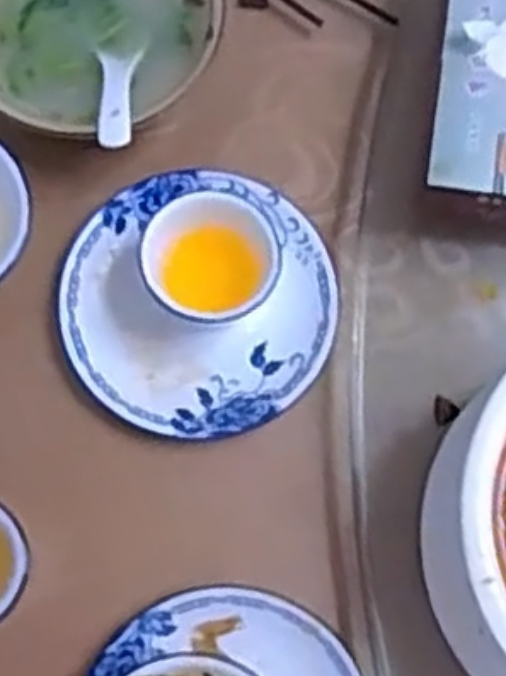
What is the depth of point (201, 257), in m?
0.602
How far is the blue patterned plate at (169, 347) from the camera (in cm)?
64.5
